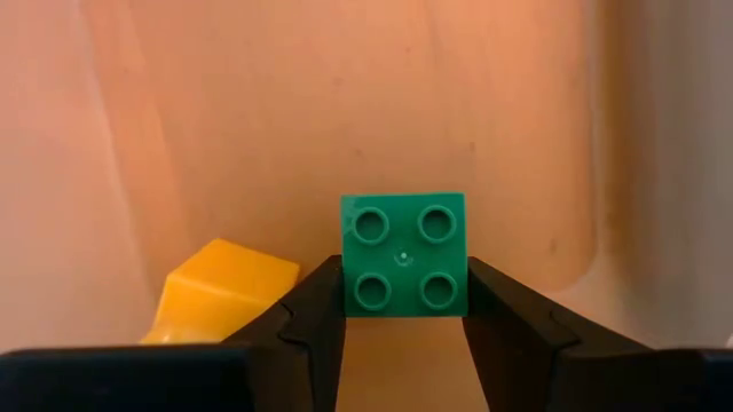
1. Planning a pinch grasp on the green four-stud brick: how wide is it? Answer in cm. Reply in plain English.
Edge to edge, the green four-stud brick spans 3.1 cm.
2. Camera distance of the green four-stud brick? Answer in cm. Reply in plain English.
As far as I can tell, the green four-stud brick is 9.1 cm from the camera.
